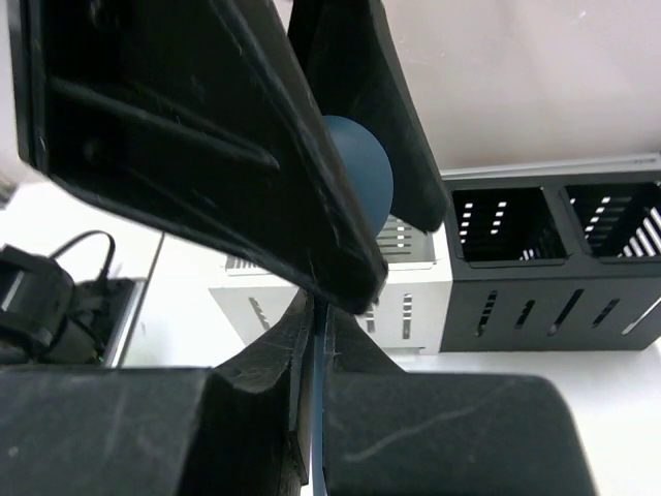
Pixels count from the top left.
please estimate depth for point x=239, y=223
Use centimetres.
About 9 cm
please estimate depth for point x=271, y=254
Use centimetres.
About 9 cm
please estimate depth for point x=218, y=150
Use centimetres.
About 9 cm
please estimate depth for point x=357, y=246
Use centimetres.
About 8 cm
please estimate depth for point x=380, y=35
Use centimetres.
About 13 cm
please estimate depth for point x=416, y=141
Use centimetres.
About 13 cm
